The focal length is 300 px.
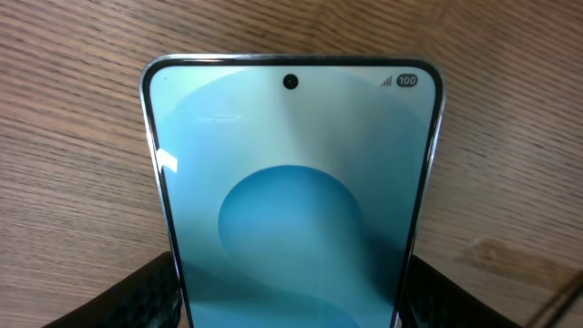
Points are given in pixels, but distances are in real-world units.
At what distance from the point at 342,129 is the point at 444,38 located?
0.062 m

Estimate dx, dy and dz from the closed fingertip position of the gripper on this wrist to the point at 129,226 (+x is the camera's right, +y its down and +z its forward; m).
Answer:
(-0.064, -0.009, 0.023)

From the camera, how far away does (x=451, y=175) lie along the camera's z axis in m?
0.122

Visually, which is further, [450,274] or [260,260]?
[450,274]

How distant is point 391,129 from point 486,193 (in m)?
0.085

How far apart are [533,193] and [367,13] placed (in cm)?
10.8

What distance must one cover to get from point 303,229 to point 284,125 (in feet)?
0.097

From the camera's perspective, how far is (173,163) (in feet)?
0.243

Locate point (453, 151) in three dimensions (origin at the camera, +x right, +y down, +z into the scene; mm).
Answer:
(65, -5, 118)

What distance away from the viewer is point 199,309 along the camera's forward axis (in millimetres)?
92

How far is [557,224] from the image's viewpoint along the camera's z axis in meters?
0.136

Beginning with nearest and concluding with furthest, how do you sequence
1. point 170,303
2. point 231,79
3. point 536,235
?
point 231,79 < point 170,303 < point 536,235

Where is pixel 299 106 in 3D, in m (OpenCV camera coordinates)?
(0.002, -0.014, 0.069)

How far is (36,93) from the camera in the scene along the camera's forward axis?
0.097 metres

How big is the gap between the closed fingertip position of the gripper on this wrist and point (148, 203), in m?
0.061

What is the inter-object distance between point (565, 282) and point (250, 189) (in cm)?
17.7

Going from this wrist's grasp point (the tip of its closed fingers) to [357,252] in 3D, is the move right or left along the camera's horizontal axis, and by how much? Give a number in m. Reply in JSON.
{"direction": "right", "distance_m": 0.020}

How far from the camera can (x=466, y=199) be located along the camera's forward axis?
12.7 centimetres

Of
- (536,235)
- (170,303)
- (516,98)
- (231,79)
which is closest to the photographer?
(231,79)

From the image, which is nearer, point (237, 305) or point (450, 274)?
point (237, 305)

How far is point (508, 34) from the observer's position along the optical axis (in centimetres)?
10.2

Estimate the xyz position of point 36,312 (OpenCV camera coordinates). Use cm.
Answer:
(-11.4, 6.6, 13.0)

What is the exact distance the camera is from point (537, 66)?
0.353 ft

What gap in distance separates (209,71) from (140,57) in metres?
0.045

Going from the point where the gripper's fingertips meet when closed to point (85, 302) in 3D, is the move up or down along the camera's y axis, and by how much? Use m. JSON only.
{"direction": "down", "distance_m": 0.028}

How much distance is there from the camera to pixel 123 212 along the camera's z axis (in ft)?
0.379

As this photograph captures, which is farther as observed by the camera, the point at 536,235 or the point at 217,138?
the point at 536,235
